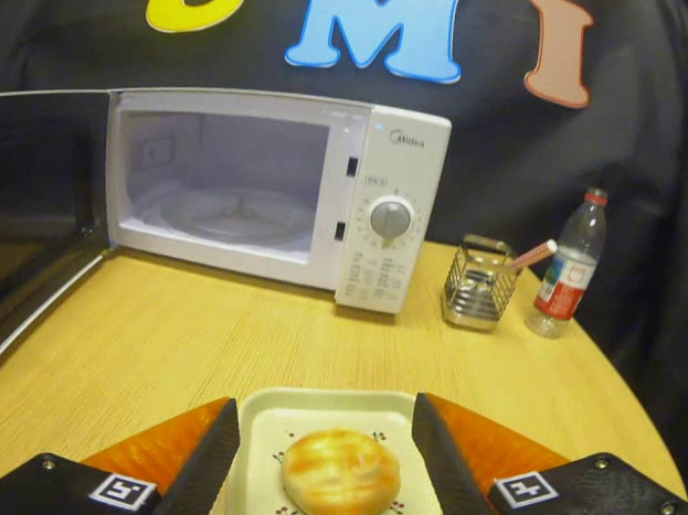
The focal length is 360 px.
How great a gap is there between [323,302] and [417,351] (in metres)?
0.128

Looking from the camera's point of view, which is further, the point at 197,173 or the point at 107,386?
the point at 197,173

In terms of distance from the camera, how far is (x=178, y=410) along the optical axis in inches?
9.27

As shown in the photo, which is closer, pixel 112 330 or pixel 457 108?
pixel 112 330

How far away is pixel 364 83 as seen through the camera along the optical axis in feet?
1.958

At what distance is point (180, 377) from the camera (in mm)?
270

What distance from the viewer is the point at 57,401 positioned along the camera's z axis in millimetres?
204

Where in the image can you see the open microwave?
(275, 192)

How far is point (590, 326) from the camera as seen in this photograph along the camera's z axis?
2.186 ft

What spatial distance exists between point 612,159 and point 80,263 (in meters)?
0.919

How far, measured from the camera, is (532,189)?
61.5cm

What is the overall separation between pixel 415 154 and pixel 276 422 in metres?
0.287

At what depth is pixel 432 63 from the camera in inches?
22.10

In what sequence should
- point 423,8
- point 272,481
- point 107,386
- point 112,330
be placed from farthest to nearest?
point 423,8
point 112,330
point 107,386
point 272,481

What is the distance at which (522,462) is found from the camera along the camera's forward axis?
81 mm

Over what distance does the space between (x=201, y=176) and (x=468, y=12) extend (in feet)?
1.975

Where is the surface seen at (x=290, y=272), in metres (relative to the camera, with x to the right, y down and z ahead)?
(-0.062, 0.021, 0.421)

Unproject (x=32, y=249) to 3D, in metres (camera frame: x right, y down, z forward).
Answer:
(-0.327, -0.011, 0.276)
